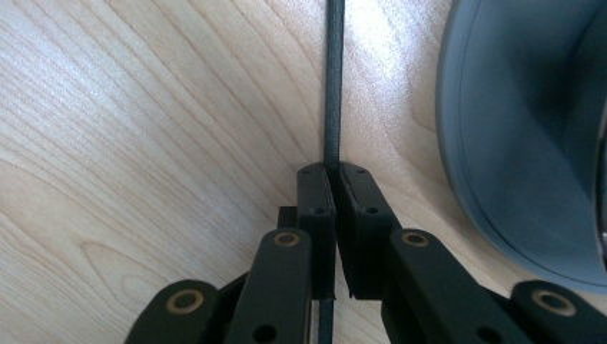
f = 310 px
Measured in 3D, the distance from the grey bowl at (530, 129) to the thin black rod at (332, 79) is 6 cm.
The estimated depth of the thin black rod at (332, 79) from the camera is 10 cm.
Going straight from point (153, 76) to point (86, 317) covers 10 cm.
A straight line from point (301, 187) to point (265, 251) would be 2 cm long.
The depth of the grey bowl at (530, 129) is 10 cm.
Comparing point (86, 317) with point (517, 46), the object at greater depth is point (86, 317).
Checking point (301, 187) against point (143, 174), the one with less depth is point (301, 187).
Of point (265, 251) and point (567, 23), the one sitting further away is point (567, 23).
